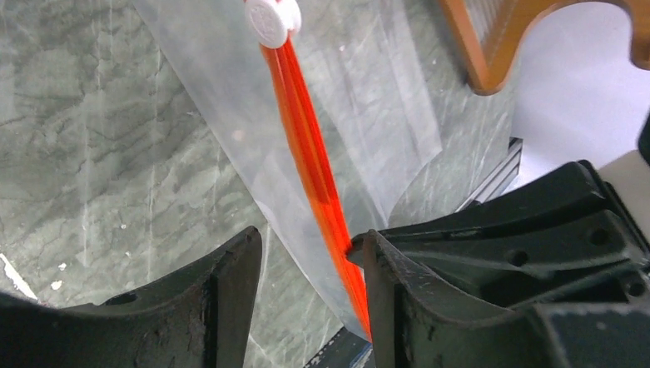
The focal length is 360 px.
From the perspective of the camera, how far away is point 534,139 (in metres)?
0.621

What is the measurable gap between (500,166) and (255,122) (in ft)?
1.643

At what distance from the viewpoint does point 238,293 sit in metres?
0.109

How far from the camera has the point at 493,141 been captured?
53.0 cm

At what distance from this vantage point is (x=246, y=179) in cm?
21.8

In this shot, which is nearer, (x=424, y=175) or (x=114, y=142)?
(x=114, y=142)

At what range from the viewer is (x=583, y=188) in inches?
6.50

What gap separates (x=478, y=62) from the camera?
361 millimetres

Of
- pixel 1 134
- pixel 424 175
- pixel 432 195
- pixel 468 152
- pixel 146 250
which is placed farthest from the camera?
pixel 468 152

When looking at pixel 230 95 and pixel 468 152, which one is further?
pixel 468 152

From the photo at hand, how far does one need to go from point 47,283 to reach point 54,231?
24mm

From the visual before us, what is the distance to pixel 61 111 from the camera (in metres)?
0.142

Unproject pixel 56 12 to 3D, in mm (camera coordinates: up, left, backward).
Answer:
(64, 100, -134)

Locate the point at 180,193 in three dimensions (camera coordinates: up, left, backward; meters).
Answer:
(-0.005, 0.076, -0.189)

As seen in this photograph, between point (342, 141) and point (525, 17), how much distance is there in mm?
276

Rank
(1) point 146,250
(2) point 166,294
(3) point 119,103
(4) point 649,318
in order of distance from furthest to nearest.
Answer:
(1) point 146,250 → (3) point 119,103 → (2) point 166,294 → (4) point 649,318

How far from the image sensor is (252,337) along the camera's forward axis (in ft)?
0.846

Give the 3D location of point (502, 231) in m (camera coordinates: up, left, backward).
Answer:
(-0.023, -0.088, -0.176)

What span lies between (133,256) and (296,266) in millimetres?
124

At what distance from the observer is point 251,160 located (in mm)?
217

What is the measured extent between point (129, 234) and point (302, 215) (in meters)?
0.119

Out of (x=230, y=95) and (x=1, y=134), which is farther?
(x=230, y=95)

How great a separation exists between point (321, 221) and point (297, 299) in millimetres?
137
